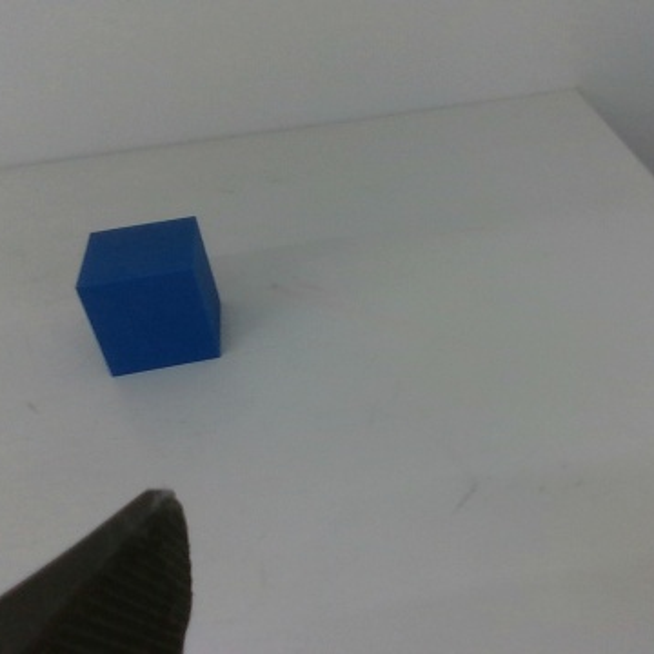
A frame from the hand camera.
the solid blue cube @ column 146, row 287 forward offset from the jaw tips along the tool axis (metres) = 0.243
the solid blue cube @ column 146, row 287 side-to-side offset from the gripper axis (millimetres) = 115 left
